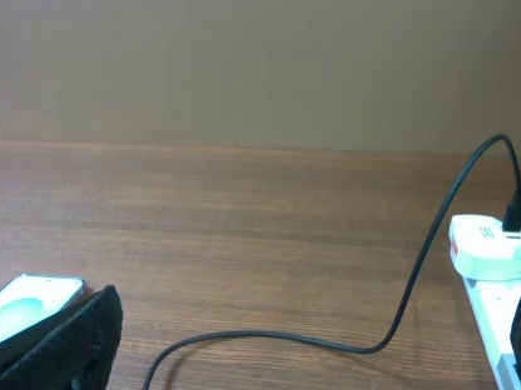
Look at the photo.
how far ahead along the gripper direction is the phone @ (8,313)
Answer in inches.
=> About 6.7 in, forward only.
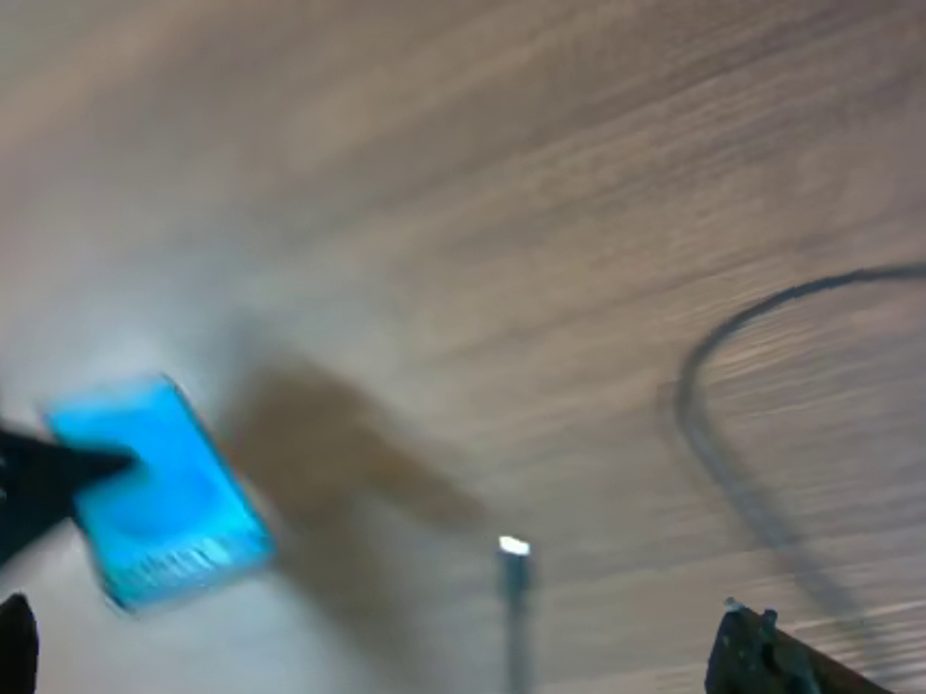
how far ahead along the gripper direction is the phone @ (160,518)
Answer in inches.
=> About 7.5 in, forward only.
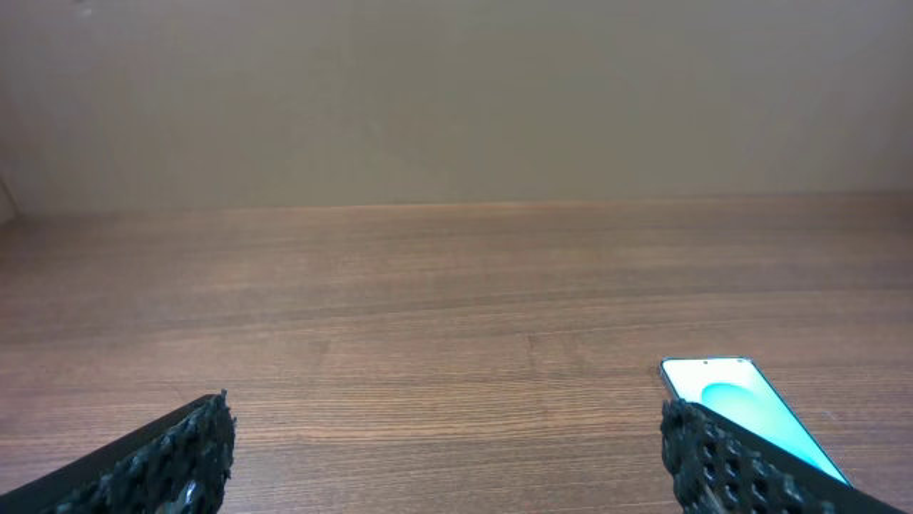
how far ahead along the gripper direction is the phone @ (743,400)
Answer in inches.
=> About 6.7 in, forward only.
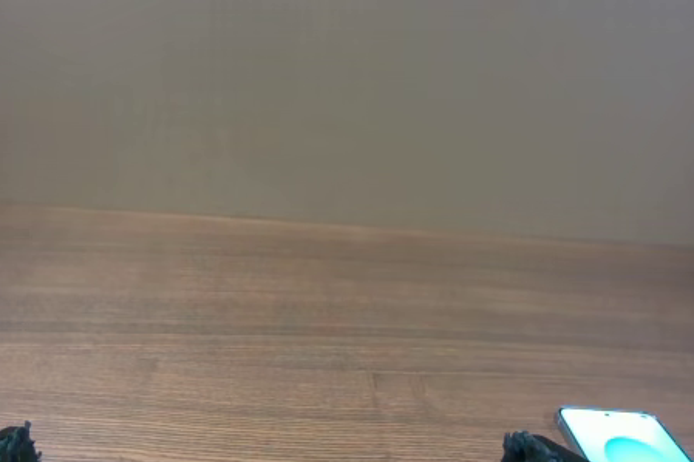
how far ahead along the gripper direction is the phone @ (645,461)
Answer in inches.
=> About 6.5 in, forward only.
